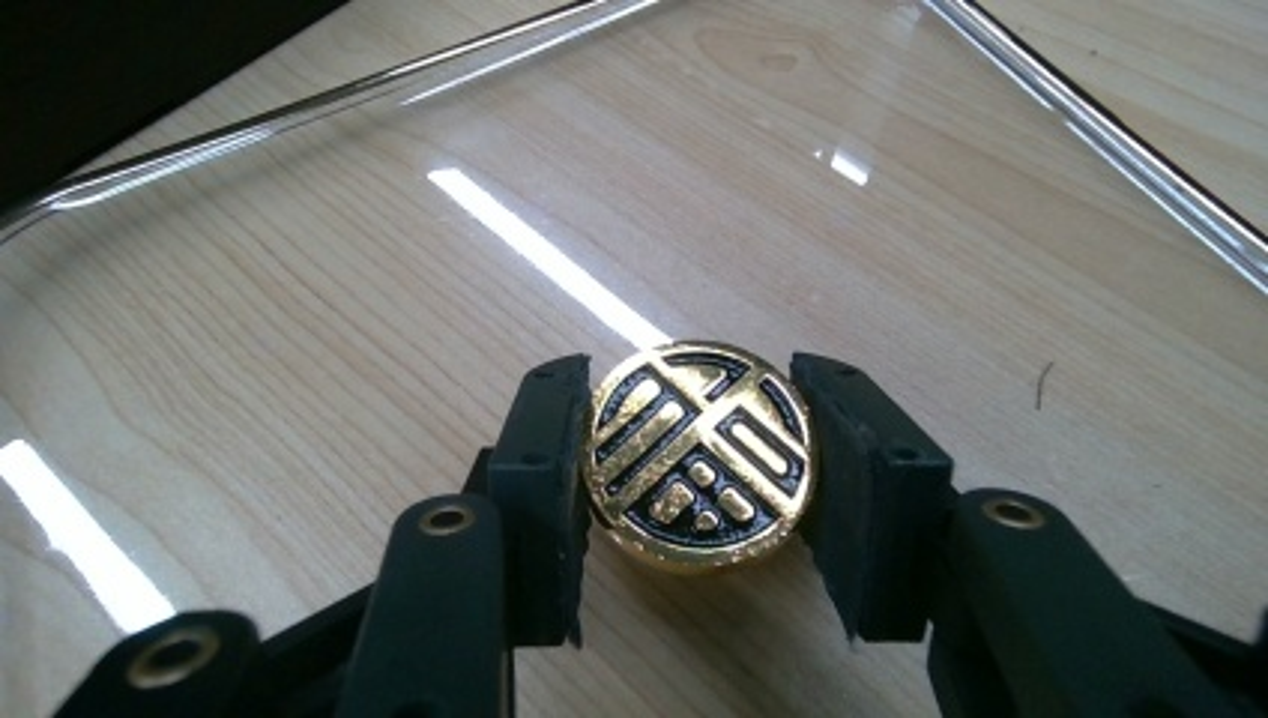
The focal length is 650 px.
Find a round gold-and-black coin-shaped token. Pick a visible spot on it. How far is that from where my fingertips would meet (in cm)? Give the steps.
Where the fingertips would meet: at (684, 396), depth ~ 11.2 cm
Round gold-and-black coin-shaped token: at (698, 471), depth ~ 7.5 cm
Forward = object depth - fingertip depth = 7.5 - 11.2 = -3.7 cm
Right of the fingertips ~ -0.1 cm
Down from the fingertips ~ 0.6 cm
Distance = sqrt(forward**2 + right**2 + down**2) = sqrt((-3.7)**2 + (-0.1)**2 + 0.6**2) = 3.7 cm
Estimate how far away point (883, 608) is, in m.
0.070
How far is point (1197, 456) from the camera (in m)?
0.113
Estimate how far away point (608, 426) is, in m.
0.079
